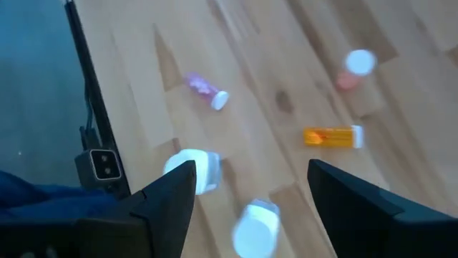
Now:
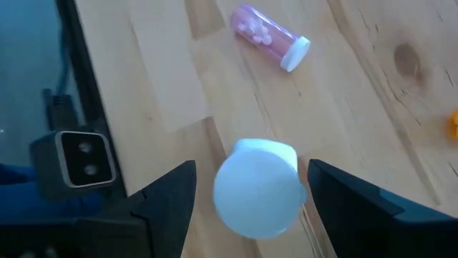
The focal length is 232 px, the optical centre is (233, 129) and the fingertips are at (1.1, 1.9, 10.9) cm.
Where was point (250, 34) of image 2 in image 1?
[197, 88]
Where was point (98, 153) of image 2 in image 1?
[111, 161]
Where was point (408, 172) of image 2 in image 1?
[284, 165]
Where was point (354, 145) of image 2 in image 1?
[255, 151]
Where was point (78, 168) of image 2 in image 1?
[101, 170]
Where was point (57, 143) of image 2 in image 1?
[90, 157]
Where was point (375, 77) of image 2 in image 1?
[266, 111]
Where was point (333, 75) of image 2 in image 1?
[244, 111]
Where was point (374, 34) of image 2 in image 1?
[265, 86]
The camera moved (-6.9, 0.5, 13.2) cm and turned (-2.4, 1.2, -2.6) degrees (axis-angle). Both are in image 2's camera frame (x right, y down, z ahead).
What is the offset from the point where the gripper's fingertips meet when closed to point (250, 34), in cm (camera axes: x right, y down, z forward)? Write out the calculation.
Match in image 1: (197, 88)
Lens distortion: small
Corrected for the turn = (197, 88) rotated by (2.4, -1.2, 2.6) degrees = (194, 76)
Disparity in x = 194 − 250 = -56 px
Pixels from centre = 194 − 233 = -39 px
Depth = (focal length × move right − pixels from centre × move ahead) ÷ disparity = (232 × (-6.9) − (-39) × 13.2) ÷ (-56) = (-1600.8 − (-514.8)) ÷ (-56) = -1086 ÷ (-56) = 19.4 cm
Right of the camera = (x − centre x) × depth ÷ focal length = (250 − 233) × 19.4 ÷ 232 = 1.4 cm
Down from the camera = (y − centre y) × depth ÷ focal length = (34 − 129) × 19.4 ÷ 232 = -7.9 cm
Offset = (right, down, depth) − fingertips = (1.4, -7.9, 19.4) − (1.1, 1.9, 10.9) = (0.3, -9.8, 8.5) cm
Would the fingertips close on that exact spot? no
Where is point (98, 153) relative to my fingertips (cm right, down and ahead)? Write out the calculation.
Match in image 1: (111, 161)
Lens distortion: small
Corrected for the turn = (111, 161) rotated by (2.4, -1.2, 2.6) degrees = (104, 146)
Disparity in y = 146 − 153 = -7 px, too small to triangulate
Depth by eye ≈ 18.5 cm
Right of the camera ≈ -10.9 cm
Down from the camera ≈ 2.0 cm
Offset = (right, down, depth) − fingertips = (-10.9, 2.0, 18.5) − (1.1, 1.9, 10.9) = (-12.0, 0.1, 7.6) cm
Would the fingertips close on that exact spot? no
